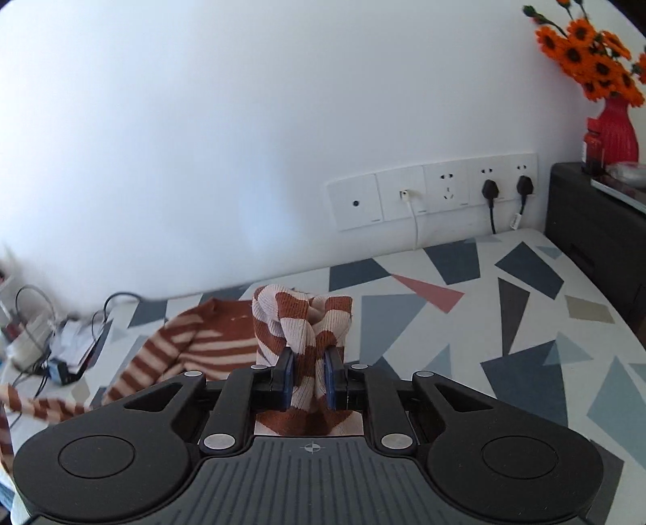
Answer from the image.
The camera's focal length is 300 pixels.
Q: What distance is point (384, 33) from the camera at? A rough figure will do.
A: I'd estimate 14 inches.
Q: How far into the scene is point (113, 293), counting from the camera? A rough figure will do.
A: 24 inches from the camera.
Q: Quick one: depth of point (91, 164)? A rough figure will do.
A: 18 inches.
